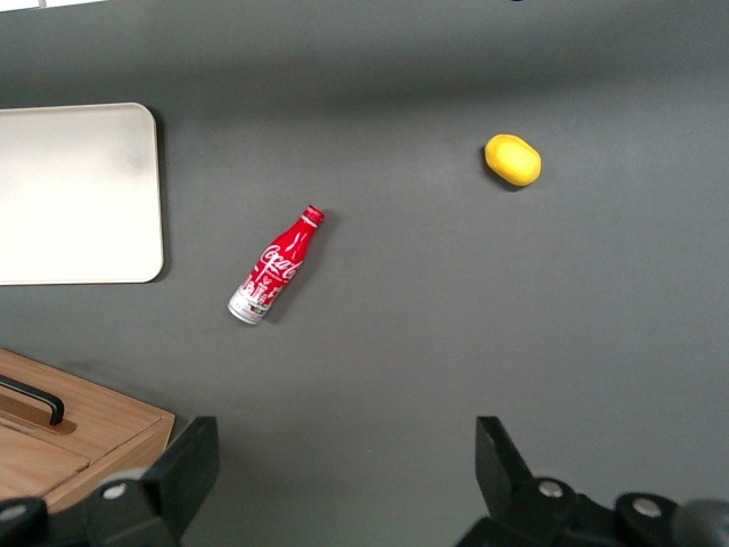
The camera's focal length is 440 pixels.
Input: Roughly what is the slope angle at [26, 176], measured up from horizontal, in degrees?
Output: 0°
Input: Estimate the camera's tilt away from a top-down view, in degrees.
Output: 6°
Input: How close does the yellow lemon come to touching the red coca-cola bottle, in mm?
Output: 235 mm
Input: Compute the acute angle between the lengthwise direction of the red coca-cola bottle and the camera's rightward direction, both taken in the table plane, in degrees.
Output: 52°
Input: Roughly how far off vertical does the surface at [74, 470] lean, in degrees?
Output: 1°
